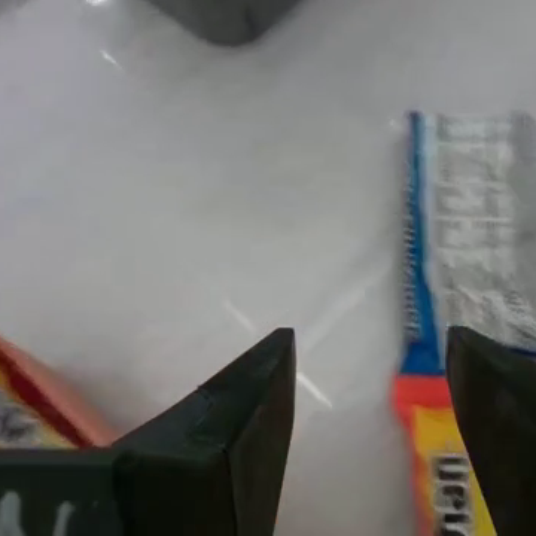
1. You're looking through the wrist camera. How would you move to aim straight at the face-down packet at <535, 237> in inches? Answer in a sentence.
I'd say 2.9 inches to the right and 0.0 inches up.
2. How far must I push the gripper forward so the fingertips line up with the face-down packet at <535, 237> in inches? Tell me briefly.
3.8 inches from the fingertips.
